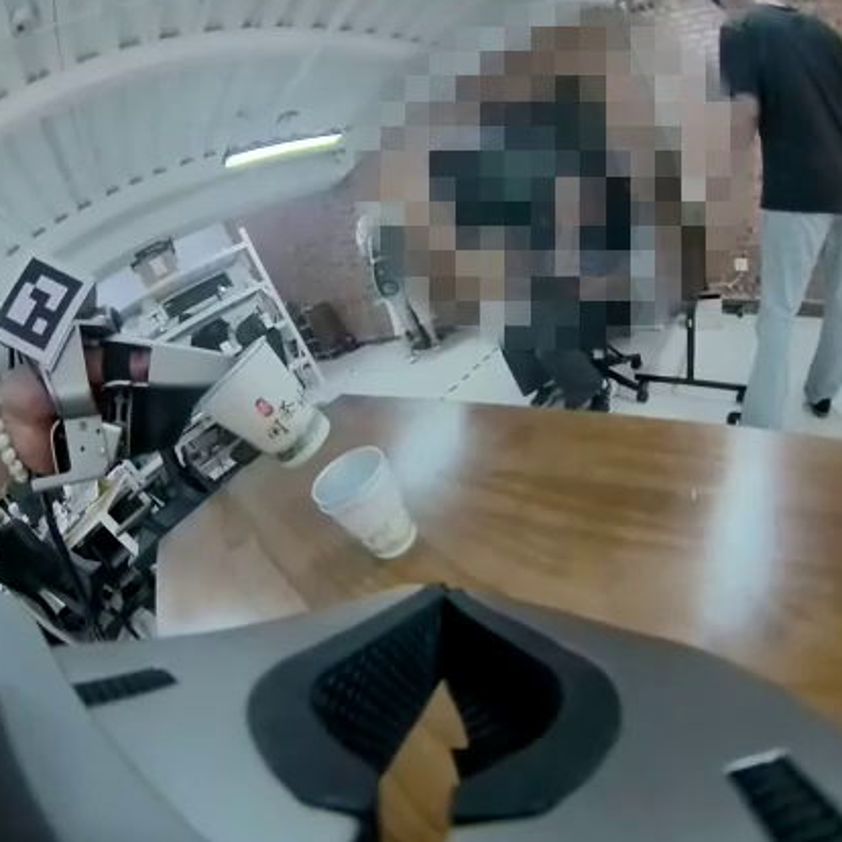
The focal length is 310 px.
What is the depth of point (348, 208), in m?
3.540
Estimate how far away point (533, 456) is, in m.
0.349
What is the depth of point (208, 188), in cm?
219.1
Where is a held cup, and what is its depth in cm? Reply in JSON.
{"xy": [261, 405], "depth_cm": 20.1}
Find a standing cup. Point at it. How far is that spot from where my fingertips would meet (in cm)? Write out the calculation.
Where the fingertips would meet: pixel (423, 571), depth ≈ 10.7 cm
Standing cup: pixel (367, 501), depth ≈ 25.5 cm
Ahead = object depth - fingertip depth = 25.5 - 10.7 = 14.8 cm
Right of the fingertips ≈ -5.7 cm
Down from the fingertips ≈ 1.0 cm
Total distance = sqrt(ahead^2 + right^2 + down^2) = sqrt(14.8^2 + (-5.7)^2 + 1.0^2) = 15.9 cm
